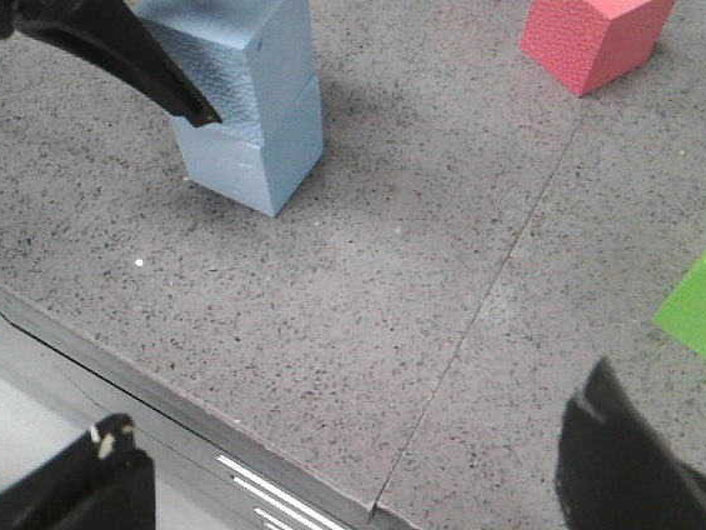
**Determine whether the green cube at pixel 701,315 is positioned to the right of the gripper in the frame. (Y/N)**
Y.

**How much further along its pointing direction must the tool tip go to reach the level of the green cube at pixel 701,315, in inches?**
6.8 inches.

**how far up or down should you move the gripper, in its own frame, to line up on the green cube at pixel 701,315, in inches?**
1.8 inches down.

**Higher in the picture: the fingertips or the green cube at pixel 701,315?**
The green cube at pixel 701,315.

